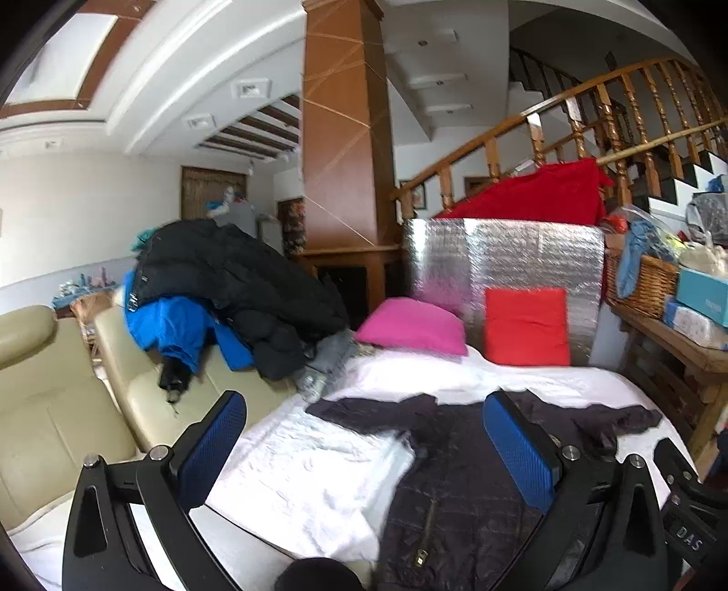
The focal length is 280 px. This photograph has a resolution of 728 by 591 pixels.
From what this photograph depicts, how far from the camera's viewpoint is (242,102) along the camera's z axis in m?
2.256

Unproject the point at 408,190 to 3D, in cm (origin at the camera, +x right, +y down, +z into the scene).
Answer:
(23.2, -60.8, 129.8)

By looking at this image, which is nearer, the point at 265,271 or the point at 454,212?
the point at 265,271

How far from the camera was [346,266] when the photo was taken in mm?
1241

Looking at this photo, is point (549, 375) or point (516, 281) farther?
point (516, 281)

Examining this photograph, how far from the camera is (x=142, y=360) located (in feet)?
1.798

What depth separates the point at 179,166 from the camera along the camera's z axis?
10.763 ft

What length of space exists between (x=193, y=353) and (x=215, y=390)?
0.444ft

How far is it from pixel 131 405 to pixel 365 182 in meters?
1.175

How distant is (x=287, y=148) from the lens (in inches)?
165.29

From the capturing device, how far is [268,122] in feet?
10.041

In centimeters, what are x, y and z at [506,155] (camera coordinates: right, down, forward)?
(216.0, -233.2, 328.6)

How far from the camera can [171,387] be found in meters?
0.537

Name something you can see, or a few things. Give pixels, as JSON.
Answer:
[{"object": "cream sofa", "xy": [55, 409]}]

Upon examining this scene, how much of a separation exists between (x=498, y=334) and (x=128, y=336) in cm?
129.6

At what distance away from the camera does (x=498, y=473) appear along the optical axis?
441 millimetres

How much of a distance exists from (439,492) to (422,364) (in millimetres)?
524

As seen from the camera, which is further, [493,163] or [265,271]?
[493,163]
